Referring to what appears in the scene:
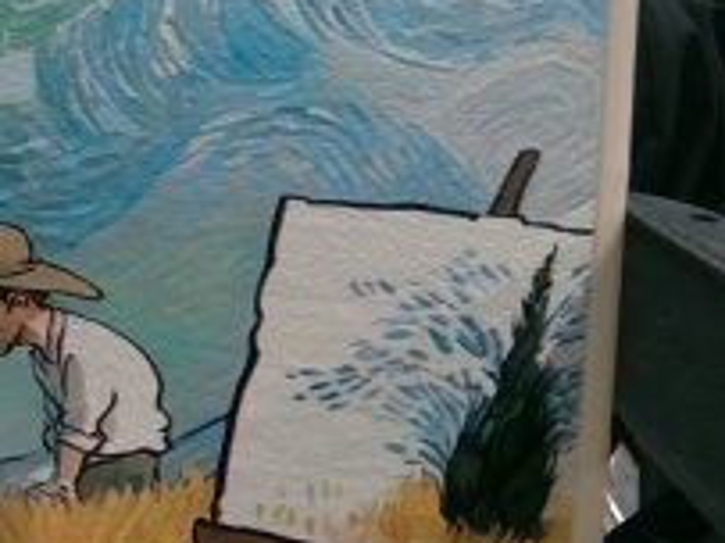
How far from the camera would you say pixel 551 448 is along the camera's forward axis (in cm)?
8.9

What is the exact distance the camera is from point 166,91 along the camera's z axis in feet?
0.255

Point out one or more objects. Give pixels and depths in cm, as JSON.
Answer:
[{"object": "case", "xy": [173, 119], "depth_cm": 7.8}]

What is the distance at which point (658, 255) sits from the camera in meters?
0.086

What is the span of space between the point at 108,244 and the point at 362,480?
1.47 inches

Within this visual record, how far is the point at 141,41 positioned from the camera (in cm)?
7.7

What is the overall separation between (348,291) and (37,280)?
0.033 meters

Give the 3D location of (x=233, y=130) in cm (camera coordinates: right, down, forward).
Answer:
(-1.3, -1.5, 8.0)

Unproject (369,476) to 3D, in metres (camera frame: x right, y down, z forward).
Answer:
(0.000, 0.022, 0.085)

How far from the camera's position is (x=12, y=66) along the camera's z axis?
0.074 meters

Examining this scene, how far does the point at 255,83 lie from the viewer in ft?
0.261

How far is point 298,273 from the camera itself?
0.082 meters

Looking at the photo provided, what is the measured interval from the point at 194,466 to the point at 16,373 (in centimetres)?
2.2

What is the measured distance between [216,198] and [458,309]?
2.8cm

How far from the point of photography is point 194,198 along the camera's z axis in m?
0.079
